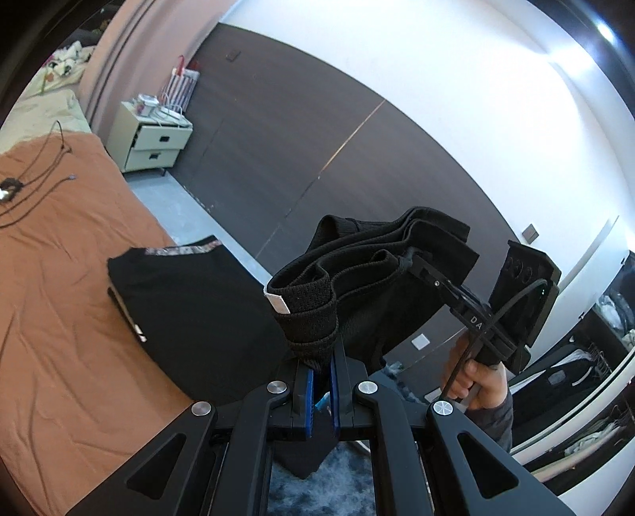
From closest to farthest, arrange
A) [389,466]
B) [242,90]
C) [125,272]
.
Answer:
[389,466] → [125,272] → [242,90]

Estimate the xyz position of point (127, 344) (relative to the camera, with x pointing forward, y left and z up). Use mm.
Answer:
(304, 326, -117)

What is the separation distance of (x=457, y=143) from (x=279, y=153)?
856 mm

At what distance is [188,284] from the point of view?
1.223ft

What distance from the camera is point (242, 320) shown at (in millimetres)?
403

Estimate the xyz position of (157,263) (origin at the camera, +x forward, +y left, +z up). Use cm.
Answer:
(34.3, 27.2, 2.0)

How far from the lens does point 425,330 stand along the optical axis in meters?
1.24

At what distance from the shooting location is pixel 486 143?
0.81 metres

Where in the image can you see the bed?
[60,318]

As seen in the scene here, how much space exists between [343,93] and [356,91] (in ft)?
0.21

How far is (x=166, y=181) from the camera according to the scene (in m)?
1.29

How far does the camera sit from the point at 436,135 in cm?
87.0

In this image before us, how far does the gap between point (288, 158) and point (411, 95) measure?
26.51 inches

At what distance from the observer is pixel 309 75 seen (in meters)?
0.89

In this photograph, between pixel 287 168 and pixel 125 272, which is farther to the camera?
pixel 287 168

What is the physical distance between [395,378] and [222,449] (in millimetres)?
1622

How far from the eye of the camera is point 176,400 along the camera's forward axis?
312 mm

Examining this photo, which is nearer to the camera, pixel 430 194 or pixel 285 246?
pixel 430 194
